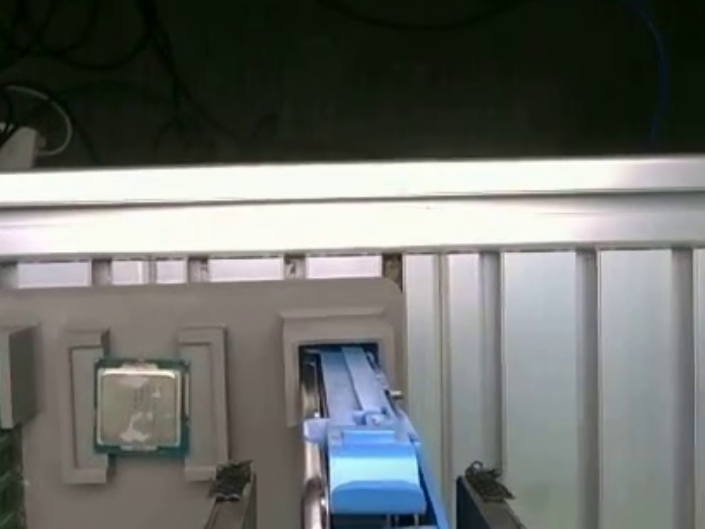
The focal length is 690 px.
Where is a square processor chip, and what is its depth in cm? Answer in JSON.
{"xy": [139, 393], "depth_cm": 26.1}
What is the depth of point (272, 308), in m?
0.273
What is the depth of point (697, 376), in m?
0.279
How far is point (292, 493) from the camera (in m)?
0.273
